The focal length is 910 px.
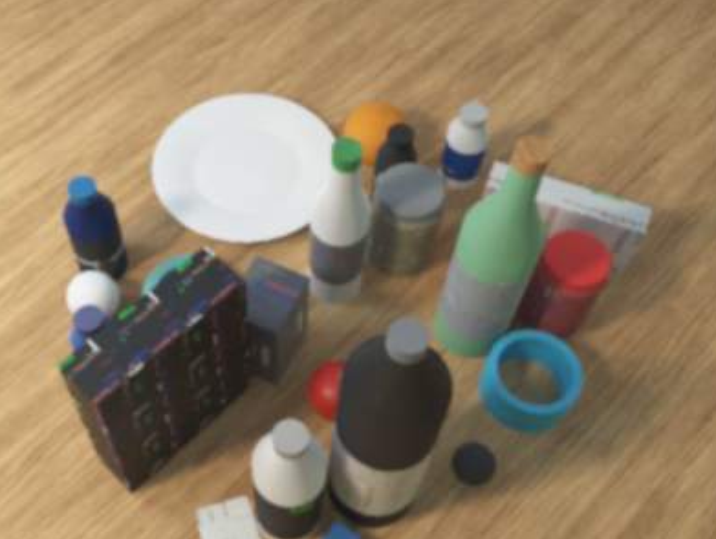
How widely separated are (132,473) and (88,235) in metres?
0.254

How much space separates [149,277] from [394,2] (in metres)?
0.566

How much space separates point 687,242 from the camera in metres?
1.113

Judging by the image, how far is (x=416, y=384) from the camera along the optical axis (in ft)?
2.235

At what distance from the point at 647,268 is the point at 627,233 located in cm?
9.1

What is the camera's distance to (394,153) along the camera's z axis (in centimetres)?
102.4

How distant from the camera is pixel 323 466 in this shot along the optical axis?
779 mm

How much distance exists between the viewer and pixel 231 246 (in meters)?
1.062

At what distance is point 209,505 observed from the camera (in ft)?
2.934

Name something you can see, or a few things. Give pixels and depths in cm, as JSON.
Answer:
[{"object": "jar", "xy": [564, 285], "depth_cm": 93.9}, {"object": "bottle", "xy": [288, 483], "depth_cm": 75.8}, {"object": "ball", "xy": [473, 464], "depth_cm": 89.9}]

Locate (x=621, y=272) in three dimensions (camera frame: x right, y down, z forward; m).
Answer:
(0.293, 0.003, 1.072)

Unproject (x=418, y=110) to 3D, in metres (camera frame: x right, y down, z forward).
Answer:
(0.076, -0.204, 1.198)

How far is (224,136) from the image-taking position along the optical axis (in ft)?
3.763

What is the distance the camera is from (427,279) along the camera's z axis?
1058mm

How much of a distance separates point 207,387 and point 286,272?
139 millimetres
